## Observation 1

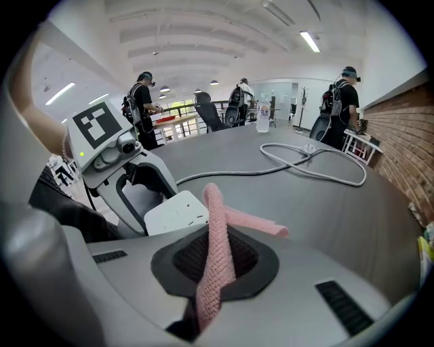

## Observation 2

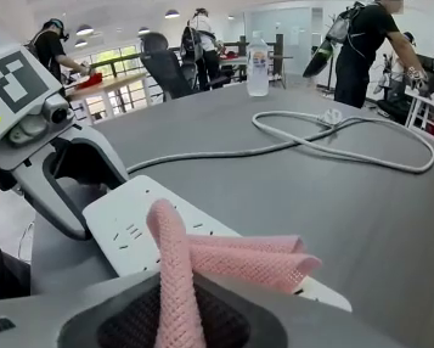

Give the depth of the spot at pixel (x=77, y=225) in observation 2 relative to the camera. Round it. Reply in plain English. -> It's about 13 cm away.
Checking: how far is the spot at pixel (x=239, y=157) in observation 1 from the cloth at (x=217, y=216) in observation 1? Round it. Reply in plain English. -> Approximately 24 cm.
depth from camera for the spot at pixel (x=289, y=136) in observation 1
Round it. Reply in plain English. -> 44 cm from the camera.
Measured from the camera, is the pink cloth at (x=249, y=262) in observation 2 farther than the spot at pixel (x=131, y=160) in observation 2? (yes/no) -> No.
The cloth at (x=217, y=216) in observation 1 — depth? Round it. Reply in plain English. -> The cloth at (x=217, y=216) in observation 1 sits about 9 cm away.
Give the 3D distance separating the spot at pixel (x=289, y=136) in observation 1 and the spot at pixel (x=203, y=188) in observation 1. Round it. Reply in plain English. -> Roughly 51 cm in a straight line.
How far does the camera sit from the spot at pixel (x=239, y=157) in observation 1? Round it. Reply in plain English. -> Close to 31 cm.
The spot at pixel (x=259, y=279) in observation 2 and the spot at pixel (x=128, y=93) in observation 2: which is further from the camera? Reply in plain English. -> The spot at pixel (x=128, y=93) in observation 2 is further away.
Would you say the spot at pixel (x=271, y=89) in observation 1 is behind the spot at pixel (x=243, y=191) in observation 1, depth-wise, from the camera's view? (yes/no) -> Yes.
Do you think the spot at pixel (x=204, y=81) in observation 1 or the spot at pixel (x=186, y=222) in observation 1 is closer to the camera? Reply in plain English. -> The spot at pixel (x=186, y=222) in observation 1 is nearer.
